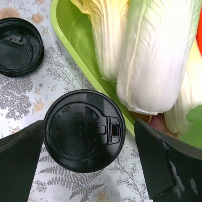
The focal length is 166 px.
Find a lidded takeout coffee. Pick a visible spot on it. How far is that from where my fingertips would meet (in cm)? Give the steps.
Where the fingertips would meet: pixel (89, 124), depth ~ 14.9 cm
Lidded takeout coffee: pixel (81, 139), depth ~ 17.0 cm
Ahead = object depth - fingertip depth = 17.0 - 14.9 = 2.1 cm
Right of the fingertips ~ -0.8 cm
Down from the fingertips ~ 1.8 cm
Distance = sqrt(ahead**2 + right**2 + down**2) = sqrt(2.1**2 + (-0.8)**2 + 1.8**2) = 2.9 cm
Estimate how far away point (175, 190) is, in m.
0.08
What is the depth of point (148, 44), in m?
0.16
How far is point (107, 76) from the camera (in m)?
0.24
